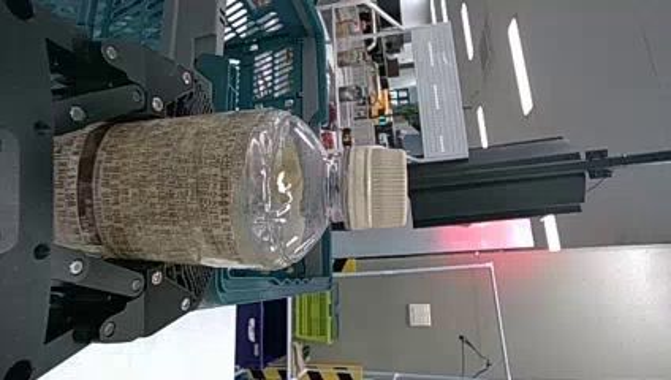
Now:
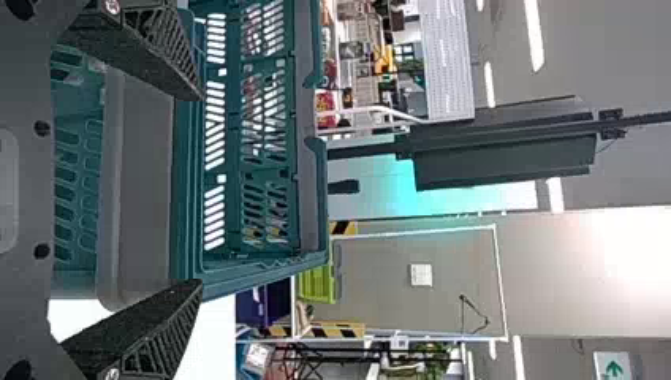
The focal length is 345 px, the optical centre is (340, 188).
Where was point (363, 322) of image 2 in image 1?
[361, 364]
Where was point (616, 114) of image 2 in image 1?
[601, 155]
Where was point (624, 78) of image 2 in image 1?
[608, 122]
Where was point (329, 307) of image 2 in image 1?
[326, 349]
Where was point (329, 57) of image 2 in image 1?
[329, 100]
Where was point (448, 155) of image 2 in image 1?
[444, 193]
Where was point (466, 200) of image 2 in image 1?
[461, 238]
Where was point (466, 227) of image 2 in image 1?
[463, 265]
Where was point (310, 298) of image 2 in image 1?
[307, 338]
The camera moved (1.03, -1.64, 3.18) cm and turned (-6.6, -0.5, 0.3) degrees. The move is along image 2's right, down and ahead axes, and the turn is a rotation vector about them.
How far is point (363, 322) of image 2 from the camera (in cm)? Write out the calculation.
Same point in image 1: (361, 364)
Lens distortion: small
Corrected for the turn = (361, 364) rotated by (6.6, 0.5, -0.3) degrees = (364, 316)
Disparity in y = 316 - 322 = -6 px, too small to triangulate
Estimated depth: about 212.8 cm
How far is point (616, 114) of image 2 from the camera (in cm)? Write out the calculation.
Same point in image 1: (601, 155)
Lens distortion: small
Corrected for the turn = (601, 155) rotated by (6.6, 0.5, -0.3) degrees = (610, 112)
Disparity in x = 610 - 616 = -6 px, too small to triangulate
Estimated depth: about 126.6 cm
